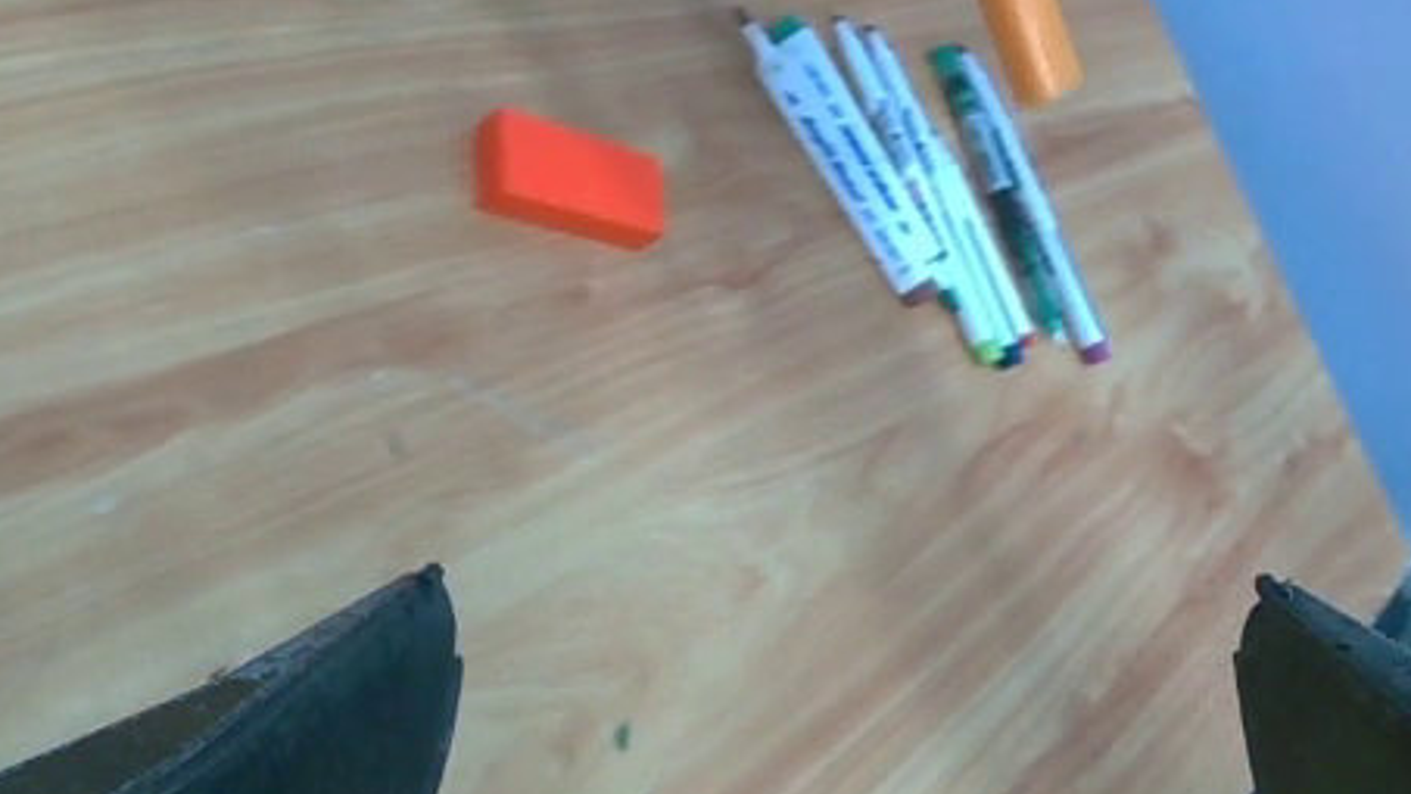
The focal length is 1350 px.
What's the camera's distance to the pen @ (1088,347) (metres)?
0.515 metres

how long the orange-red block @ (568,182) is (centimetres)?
5.1 centimetres

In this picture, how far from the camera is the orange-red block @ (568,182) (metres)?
0.351 metres

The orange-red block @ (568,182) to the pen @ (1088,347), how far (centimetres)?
23.3 centimetres

